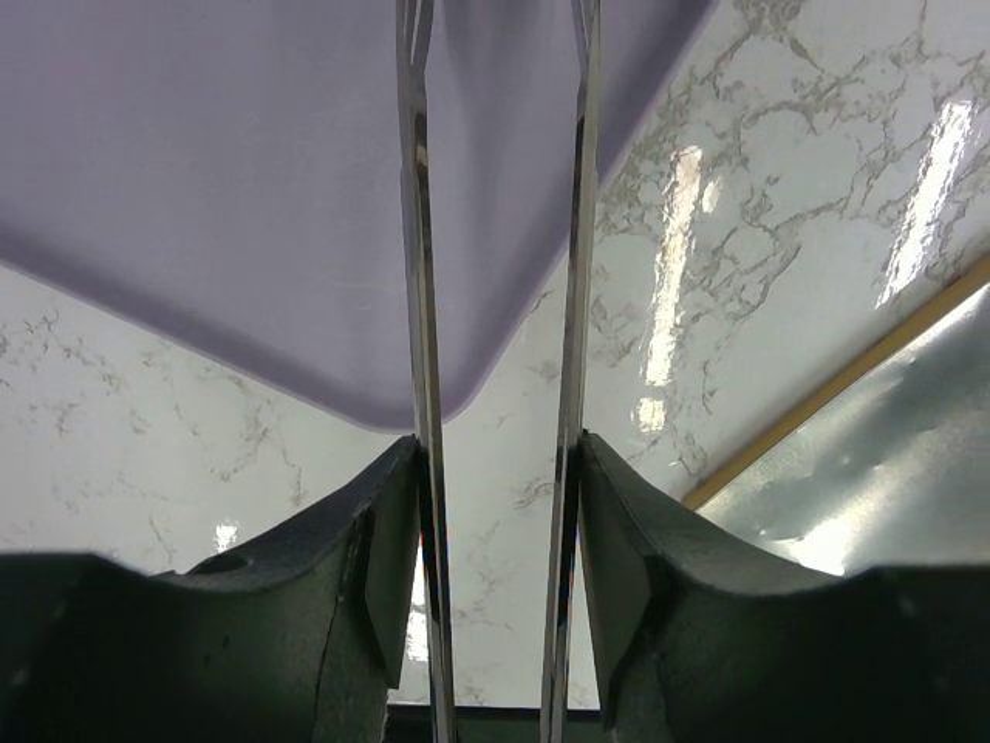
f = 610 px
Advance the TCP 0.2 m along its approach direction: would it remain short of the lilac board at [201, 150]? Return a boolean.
false
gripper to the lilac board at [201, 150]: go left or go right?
From what I can see, left.
